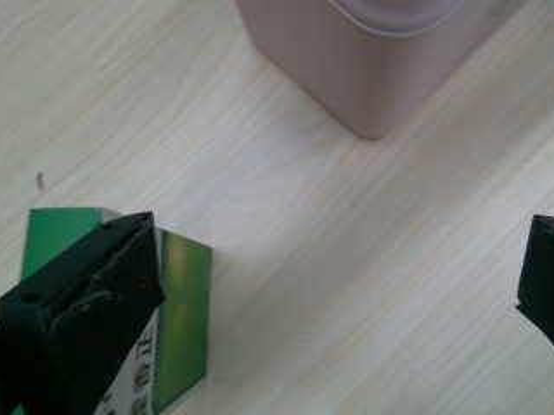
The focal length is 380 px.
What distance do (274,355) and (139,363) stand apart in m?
0.113

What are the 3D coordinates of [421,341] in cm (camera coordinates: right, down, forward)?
(9.4, 8.7, 23.7)

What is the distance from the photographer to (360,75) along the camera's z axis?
0.634 feet

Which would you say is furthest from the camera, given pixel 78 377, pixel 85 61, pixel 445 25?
pixel 85 61

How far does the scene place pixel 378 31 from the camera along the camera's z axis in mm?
148

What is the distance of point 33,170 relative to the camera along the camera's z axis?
314 mm

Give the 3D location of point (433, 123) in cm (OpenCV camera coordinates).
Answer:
(11.4, -6.1, 26.4)

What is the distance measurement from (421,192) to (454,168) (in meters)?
0.029

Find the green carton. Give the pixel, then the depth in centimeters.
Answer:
(180,319), 21.0 centimeters

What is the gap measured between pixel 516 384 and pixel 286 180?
7.88 inches

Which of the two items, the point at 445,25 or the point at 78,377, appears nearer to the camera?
the point at 78,377

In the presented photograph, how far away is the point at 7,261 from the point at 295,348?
23.0cm

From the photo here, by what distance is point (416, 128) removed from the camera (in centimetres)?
26.6

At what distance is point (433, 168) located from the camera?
0.258m

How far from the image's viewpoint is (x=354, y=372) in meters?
0.241

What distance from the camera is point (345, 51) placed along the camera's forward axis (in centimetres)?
18.4

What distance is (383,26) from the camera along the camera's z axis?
0.474 feet

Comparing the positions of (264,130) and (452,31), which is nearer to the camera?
(452,31)
